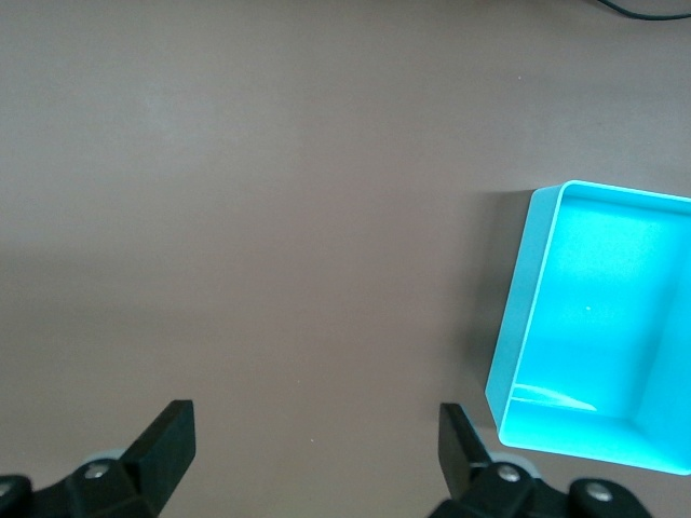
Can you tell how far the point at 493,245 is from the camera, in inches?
22.1 inches
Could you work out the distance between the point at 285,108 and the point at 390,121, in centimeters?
13.6 centimeters
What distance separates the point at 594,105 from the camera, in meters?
0.524 meters
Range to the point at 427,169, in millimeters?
546 millimeters
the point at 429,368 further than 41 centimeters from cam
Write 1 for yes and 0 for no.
1
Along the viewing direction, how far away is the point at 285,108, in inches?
21.2 inches
